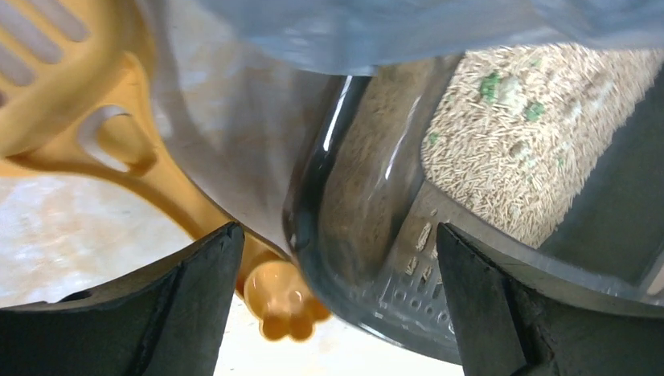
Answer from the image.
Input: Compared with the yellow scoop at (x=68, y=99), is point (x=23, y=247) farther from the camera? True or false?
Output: true
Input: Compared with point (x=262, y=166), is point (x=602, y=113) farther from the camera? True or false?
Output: true
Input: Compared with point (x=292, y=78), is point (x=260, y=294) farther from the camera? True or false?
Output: false
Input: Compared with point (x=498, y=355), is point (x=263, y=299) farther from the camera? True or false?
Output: true
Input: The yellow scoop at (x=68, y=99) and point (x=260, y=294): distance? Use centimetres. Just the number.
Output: 10.8
